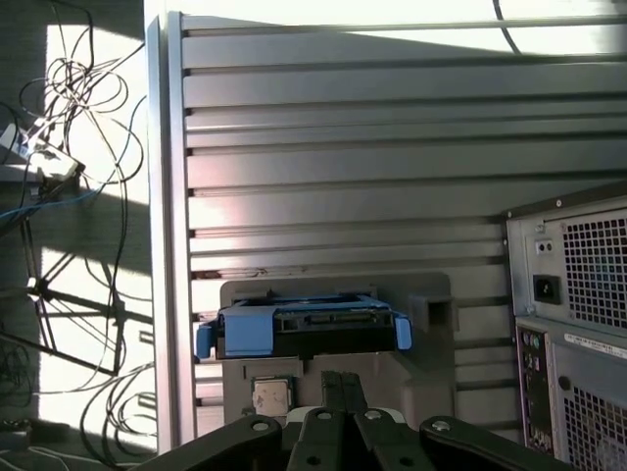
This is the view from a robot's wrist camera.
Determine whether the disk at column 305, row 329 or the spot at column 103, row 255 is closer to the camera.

The disk at column 305, row 329

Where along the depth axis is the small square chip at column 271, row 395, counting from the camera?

Approx. 0.347 metres

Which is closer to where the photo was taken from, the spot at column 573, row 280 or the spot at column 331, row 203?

The spot at column 573, row 280

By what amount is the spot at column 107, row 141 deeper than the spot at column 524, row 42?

Approx. 0.821 metres

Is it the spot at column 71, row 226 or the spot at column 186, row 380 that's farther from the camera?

The spot at column 71, row 226

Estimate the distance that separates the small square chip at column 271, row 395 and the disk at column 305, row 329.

Approx. 0.162 metres

